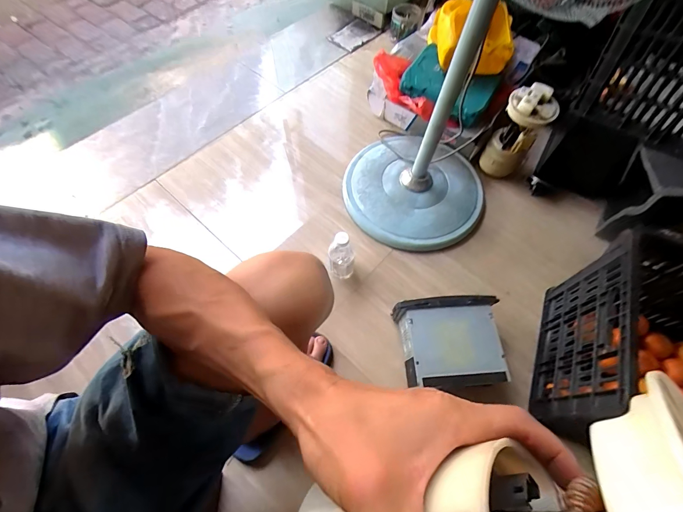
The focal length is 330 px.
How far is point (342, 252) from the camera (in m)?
0.745
